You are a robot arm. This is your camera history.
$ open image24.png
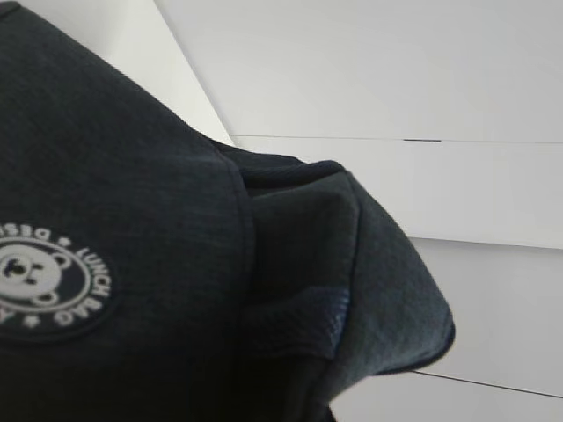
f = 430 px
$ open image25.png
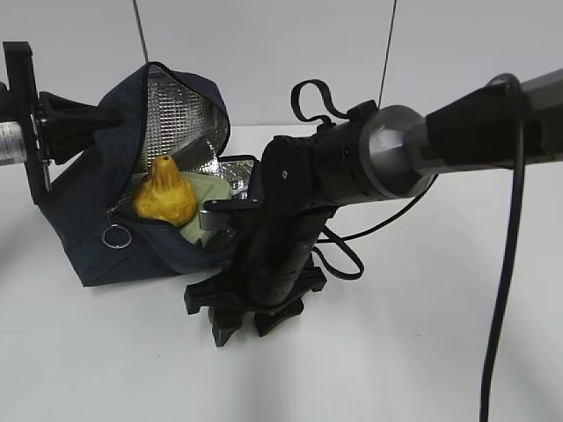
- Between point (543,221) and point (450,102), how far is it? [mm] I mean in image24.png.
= 301
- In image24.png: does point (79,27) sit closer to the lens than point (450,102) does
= yes
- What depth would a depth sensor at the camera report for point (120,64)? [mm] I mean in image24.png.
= 348
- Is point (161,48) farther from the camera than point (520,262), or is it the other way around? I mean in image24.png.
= point (520,262)
